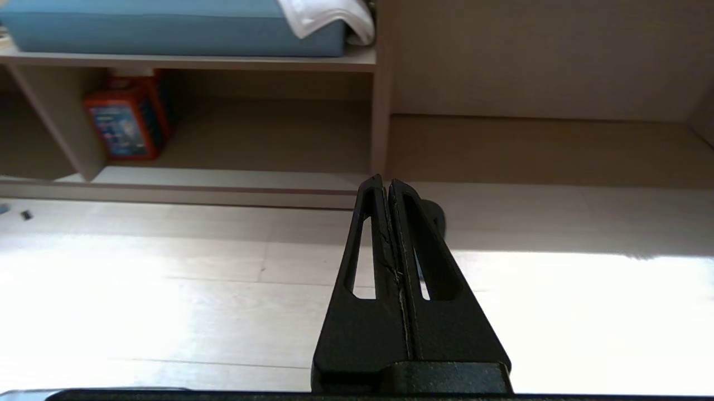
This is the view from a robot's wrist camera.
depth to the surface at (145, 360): 728 mm
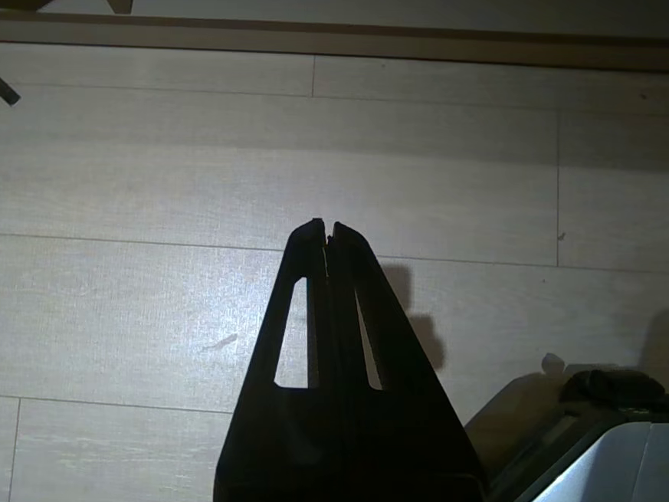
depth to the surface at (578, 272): 636 mm
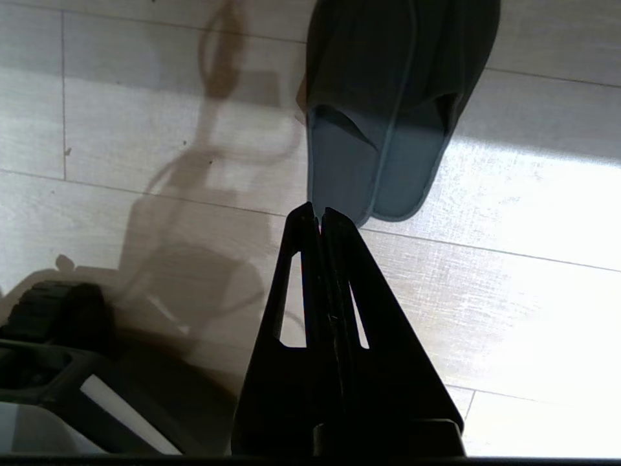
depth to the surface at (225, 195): 509 mm
